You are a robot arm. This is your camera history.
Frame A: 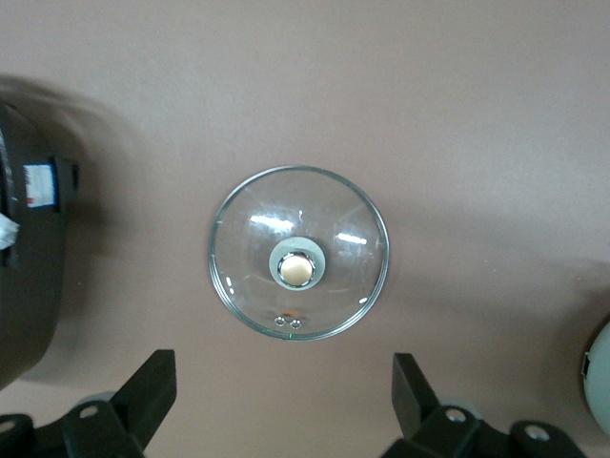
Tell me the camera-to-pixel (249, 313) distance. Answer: 20.2 inches
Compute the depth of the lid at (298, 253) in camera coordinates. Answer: 17.5 inches
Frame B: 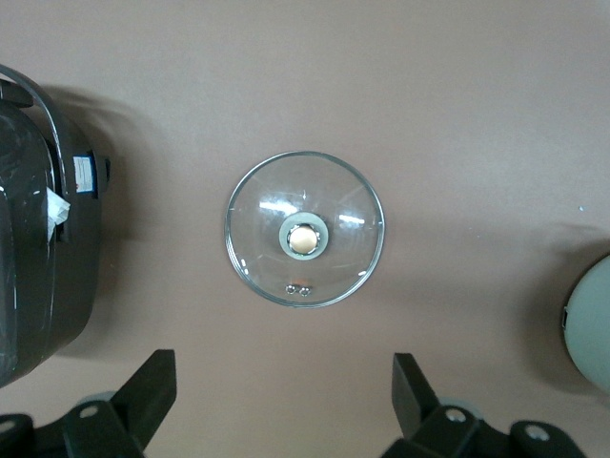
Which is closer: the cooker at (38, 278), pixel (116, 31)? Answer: the cooker at (38, 278)
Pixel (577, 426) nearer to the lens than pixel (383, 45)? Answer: no
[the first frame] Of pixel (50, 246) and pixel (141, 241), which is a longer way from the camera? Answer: pixel (141, 241)
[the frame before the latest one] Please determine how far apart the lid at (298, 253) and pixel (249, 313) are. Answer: 5.2 inches
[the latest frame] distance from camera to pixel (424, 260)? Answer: 22.6 inches
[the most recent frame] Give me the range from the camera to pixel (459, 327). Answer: 23.2 inches
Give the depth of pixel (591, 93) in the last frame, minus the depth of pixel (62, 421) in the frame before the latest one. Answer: 16.8 inches
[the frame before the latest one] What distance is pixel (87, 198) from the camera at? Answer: 19.2 inches
